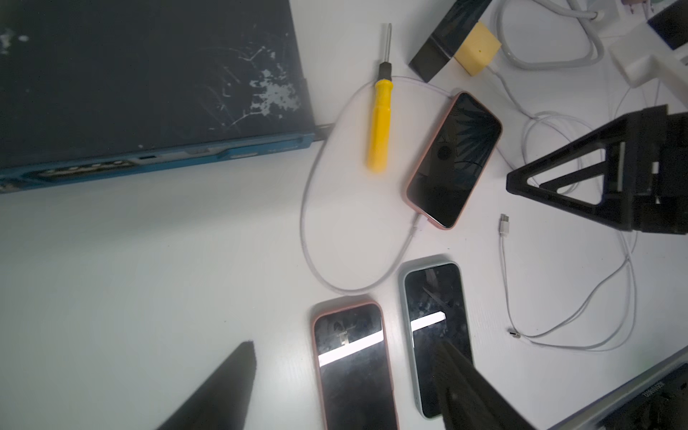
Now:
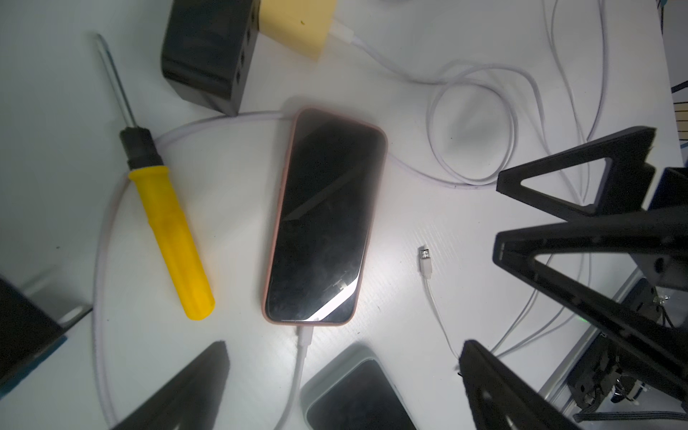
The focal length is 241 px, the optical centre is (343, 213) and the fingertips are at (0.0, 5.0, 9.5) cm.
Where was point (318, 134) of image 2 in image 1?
[466, 110]
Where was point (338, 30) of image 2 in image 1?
[492, 64]
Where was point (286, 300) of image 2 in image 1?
[419, 191]
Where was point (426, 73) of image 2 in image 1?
[528, 109]
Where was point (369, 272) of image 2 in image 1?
[467, 209]
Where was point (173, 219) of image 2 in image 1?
[387, 109]
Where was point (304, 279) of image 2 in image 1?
[433, 185]
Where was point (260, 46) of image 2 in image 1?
[449, 59]
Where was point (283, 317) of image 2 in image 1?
[413, 200]
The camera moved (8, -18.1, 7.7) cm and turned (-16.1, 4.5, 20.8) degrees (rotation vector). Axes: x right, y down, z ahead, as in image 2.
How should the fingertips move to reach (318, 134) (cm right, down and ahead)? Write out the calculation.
In image 1: (466, 110)
Lens distortion: small
Without the rotation = (466, 110) rotated by (16.1, -4.5, -20.8) degrees = (401, -21)
Shift in y = -21 - 134 = -155 px
Pixels from centre = -21 - 213 = -234 px
Depth = (focal length · move down - pixels from centre · move ahead) / shift = (241 · (-18.1) - (-234) · 7.7) / (-155) = (-4362.1 - (-1801.8)) / (-155) = -2560.3 / (-155) = 16.5 cm
Right of the camera ≈ -1.7 cm
Down from the camera ≈ -5.0 cm
From the fingertips = (right, down, depth) - fingertips = (-1.7, -5.0, 16.5) - (0.0, 5.0, 9.5) = (-1.7, -10.0, 7.0) cm
Would closing now pinch that exact spot? no
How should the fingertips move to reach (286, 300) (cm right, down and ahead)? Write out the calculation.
In image 1: (419, 191)
Lens distortion: small
Without the rotation = (419, 191) rotated by (16.1, -4.5, -20.8) degrees = (378, 97)
Shift in y = 97 - 300 = -203 px
Pixels from centre = 97 - 213 = -116 px
Depth = (focal length · move down - pixels from centre · move ahead) / shift = (241 · (-18.1) - (-116) · 7.7) / (-203) = (-4362.1 - (-893.2)) / (-203) = -3468.9 / (-203) = 17.1 cm
Right of the camera ≈ -4.0 cm
Down from the camera ≈ 5.8 cm
From the fingertips = (right, down, depth) - fingertips = (-4.0, 5.8, 17.1) - (0.0, 5.0, 9.5) = (-4.0, 0.8, 7.6) cm
Would closing now pinch that exact spot? no
